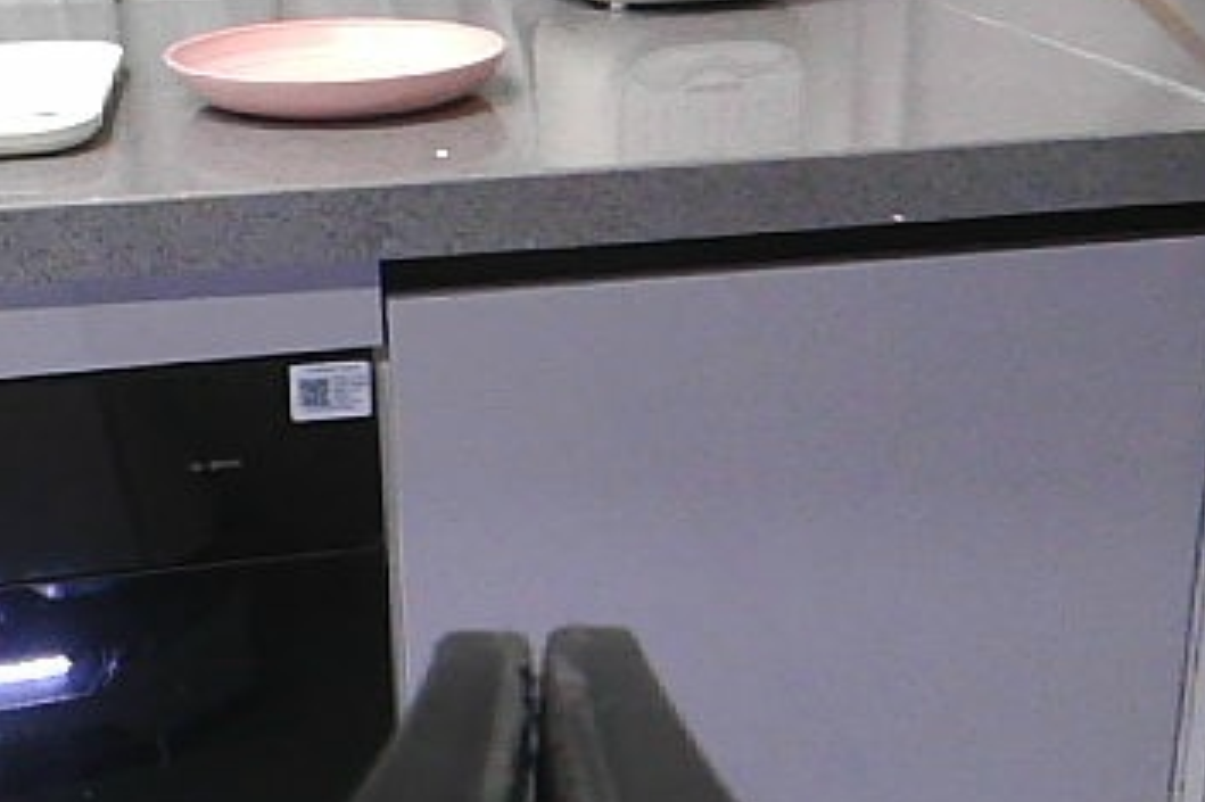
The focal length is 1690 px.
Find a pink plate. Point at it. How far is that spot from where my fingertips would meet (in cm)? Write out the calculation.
Where the fingertips would meet: pixel (538, 754), depth ≈ 12.0 cm
Pink plate: pixel (353, 80), depth ≈ 89.6 cm
Ahead = object depth − fingertip depth = 89.6 − 12.0 = 77.6 cm
Right of the fingertips ≈ -9.7 cm
Down from the fingertips ≈ -16.5 cm
Distance = √(ahead² + right² + down²) = √(77.6² + (-9.7)² + (-16.5)²) = 79.9 cm
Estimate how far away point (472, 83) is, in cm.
94.4
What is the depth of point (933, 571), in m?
0.942
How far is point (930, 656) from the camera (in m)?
0.961
